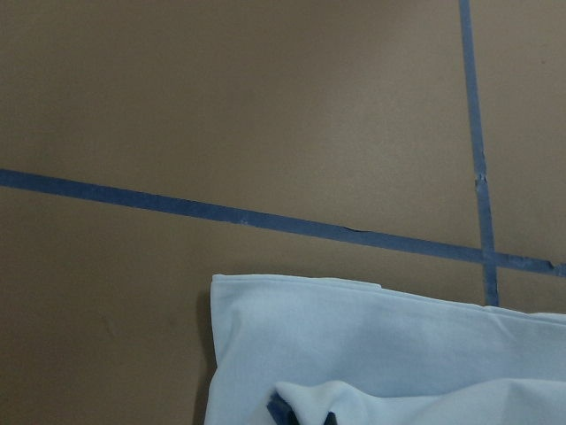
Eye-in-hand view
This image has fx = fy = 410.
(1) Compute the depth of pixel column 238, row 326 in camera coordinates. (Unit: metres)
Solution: ~0.222 m
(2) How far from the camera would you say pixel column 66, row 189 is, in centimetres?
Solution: ~23.8 cm
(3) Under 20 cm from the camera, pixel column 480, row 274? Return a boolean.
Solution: False
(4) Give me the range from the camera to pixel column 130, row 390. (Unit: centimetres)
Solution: ~21.1 cm
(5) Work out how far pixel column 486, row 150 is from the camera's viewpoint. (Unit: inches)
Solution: ~12.1 in
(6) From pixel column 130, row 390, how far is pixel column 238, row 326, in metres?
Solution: ~0.063 m
